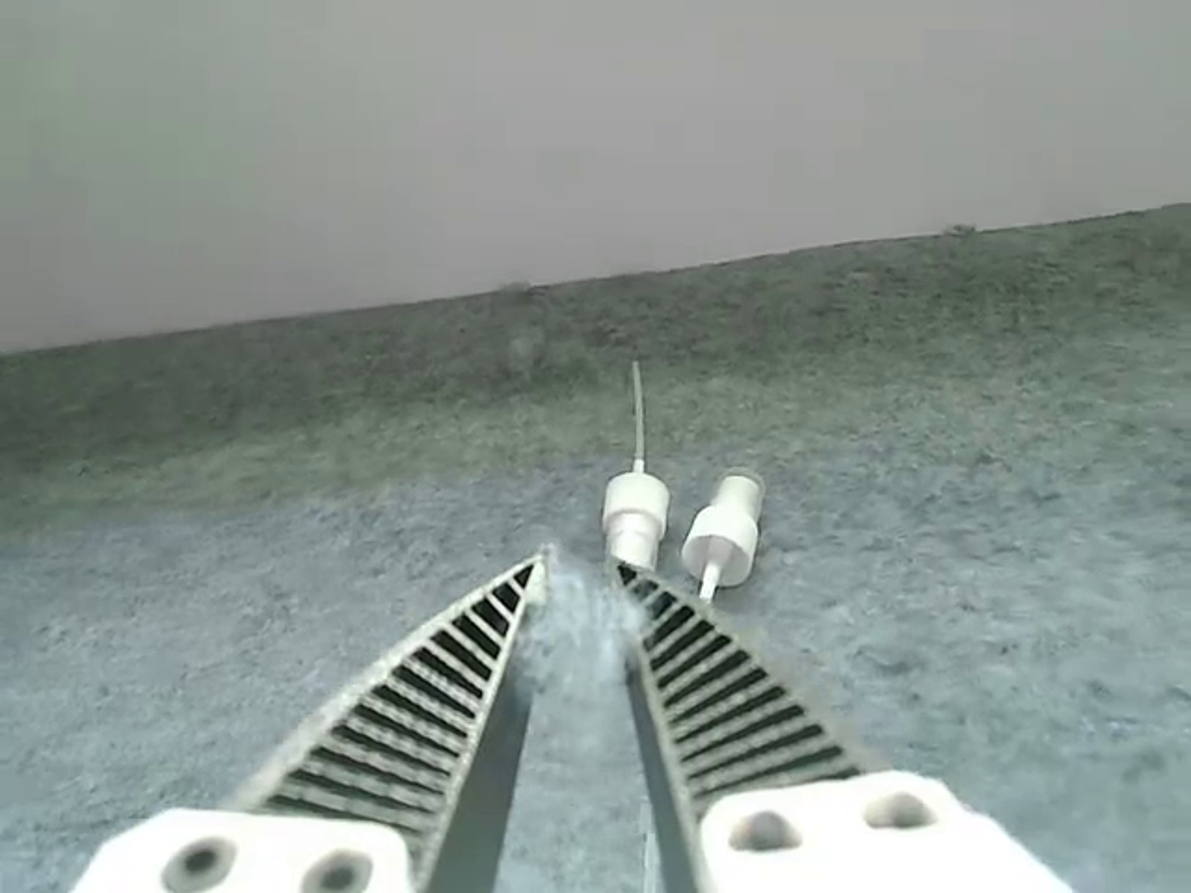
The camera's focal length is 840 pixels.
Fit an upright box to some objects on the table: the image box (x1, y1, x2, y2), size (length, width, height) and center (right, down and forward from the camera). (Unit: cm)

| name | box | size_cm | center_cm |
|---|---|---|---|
| white spray pump nozzle | [681, 471, 765, 601] | [4.9, 2.2, 2.1] | [4.6, 3.1, 28.3] |
| white spray pump nozzle | [603, 361, 670, 569] | [9.0, 2.1, 2.1] | [1.7, 1.3, 31.0] |

